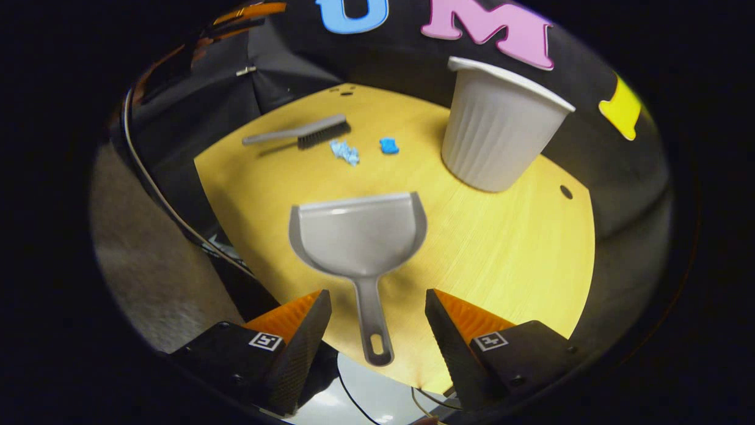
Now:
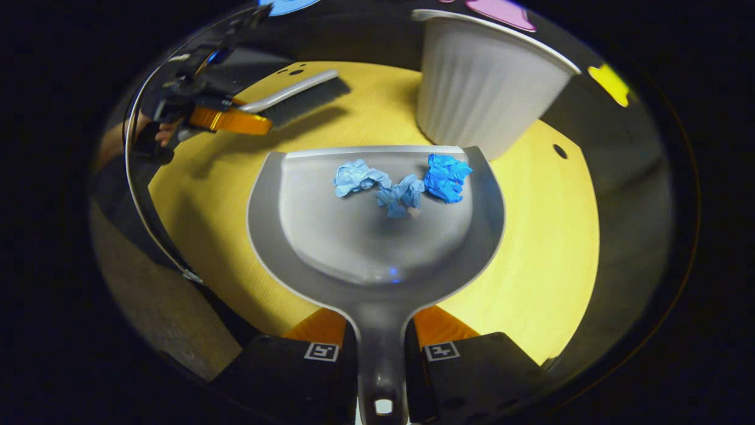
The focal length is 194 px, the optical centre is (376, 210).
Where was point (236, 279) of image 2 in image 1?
[274, 255]
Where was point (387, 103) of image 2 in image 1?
[420, 136]
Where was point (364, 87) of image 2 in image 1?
[403, 119]
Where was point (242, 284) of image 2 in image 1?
[279, 260]
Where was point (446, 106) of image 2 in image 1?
[464, 147]
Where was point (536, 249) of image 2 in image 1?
[522, 266]
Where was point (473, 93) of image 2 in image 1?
[484, 140]
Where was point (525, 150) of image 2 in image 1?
[527, 186]
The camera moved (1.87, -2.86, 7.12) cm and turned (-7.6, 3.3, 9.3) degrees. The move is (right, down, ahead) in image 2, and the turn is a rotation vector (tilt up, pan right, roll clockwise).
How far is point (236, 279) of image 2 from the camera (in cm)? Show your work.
Same point in image 1: (274, 255)
Lens distortion: too large to triangulate
Depth by eye: about 17.5 cm
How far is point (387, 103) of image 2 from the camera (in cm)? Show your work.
Same point in image 1: (420, 136)
Lens distortion: too large to triangulate
Depth by eye: about 30.9 cm
